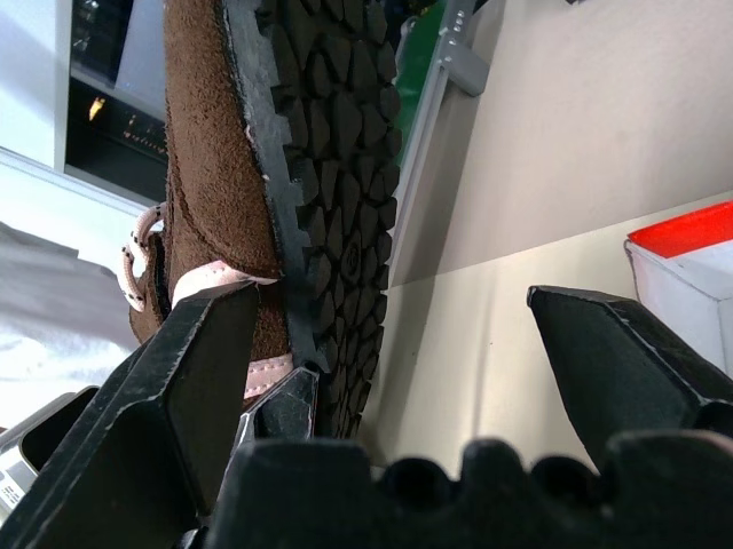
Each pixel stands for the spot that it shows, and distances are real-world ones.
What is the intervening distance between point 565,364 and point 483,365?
0.807 feet

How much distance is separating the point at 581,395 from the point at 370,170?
0.070 meters

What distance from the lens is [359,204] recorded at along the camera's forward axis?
11.5 cm

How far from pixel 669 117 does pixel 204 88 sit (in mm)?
295

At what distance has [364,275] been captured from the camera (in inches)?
4.95

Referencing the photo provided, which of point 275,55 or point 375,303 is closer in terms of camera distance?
point 275,55

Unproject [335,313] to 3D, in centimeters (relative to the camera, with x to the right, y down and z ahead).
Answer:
(-0.6, 1.0, 11.3)

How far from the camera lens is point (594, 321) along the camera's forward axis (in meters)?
0.079

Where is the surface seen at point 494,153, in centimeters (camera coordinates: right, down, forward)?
(12.2, -11.0, 41.1)

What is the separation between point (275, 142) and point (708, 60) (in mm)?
304

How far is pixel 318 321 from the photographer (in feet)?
0.348

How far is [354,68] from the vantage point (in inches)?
4.06

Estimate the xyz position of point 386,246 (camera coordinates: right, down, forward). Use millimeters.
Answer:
(8, -8, 135)

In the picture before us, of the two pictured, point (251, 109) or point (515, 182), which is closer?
point (251, 109)

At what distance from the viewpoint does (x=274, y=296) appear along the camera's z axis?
106 mm

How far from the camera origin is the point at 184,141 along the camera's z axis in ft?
0.309

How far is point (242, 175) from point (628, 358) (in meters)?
0.078

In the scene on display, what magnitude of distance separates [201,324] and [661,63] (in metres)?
0.348

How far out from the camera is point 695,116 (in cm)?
26.1

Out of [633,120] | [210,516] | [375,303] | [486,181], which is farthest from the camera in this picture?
[486,181]

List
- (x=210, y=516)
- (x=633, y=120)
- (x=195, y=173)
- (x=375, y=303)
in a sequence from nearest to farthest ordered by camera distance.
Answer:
1. (x=210, y=516)
2. (x=195, y=173)
3. (x=375, y=303)
4. (x=633, y=120)

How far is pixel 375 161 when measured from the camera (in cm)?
11.8
